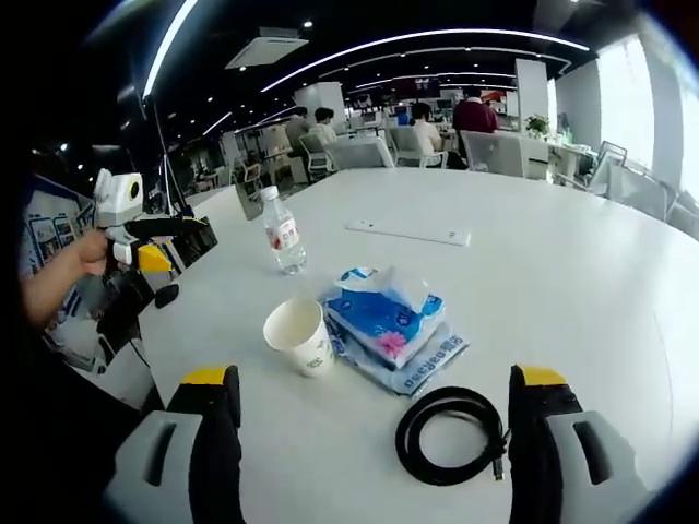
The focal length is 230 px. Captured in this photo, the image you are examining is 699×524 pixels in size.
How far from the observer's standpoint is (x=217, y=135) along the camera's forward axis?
13.192 feet

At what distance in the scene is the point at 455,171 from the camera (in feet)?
2.957

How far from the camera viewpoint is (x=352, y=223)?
0.613 m

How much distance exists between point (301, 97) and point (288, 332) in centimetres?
532.2

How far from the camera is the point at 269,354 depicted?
31.2 centimetres

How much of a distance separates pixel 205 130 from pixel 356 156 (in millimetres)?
5287

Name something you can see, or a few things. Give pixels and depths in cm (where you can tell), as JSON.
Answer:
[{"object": "blue tissue pack", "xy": [386, 319], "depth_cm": 27.8}, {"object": "flat white strip", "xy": [410, 231], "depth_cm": 53.0}, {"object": "water bottle", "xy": [284, 231]}, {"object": "paper cup", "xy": [299, 334], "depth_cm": 27.4}, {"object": "large white table", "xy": [568, 295]}, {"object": "flat plastic packet", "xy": [422, 366], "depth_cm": 24.0}]

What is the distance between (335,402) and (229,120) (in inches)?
243.22

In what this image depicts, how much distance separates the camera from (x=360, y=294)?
1.037 feet

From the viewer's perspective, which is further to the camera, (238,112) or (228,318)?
(238,112)

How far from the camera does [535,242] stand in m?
0.417

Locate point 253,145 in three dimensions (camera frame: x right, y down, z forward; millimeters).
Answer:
(-2675, -2832, 4430)

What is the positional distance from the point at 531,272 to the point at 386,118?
359.5 centimetres

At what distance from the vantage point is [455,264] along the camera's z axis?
1.343 ft

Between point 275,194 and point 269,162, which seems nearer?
point 275,194

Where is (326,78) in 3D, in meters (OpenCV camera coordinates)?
(-0.946, -4.283, 3.909)

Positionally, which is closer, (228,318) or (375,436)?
(375,436)

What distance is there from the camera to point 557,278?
323mm
